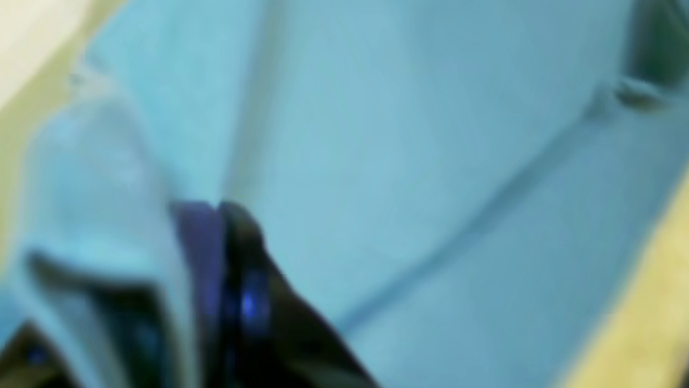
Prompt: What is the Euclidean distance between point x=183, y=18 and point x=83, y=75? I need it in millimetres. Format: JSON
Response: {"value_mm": 36}

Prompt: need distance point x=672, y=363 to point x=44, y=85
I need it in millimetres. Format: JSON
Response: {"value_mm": 400}

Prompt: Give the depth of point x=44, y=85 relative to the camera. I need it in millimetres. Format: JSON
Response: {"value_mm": 160}

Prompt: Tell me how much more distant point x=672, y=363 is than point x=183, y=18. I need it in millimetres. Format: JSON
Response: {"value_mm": 246}

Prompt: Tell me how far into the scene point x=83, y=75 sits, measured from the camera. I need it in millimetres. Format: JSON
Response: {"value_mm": 169}

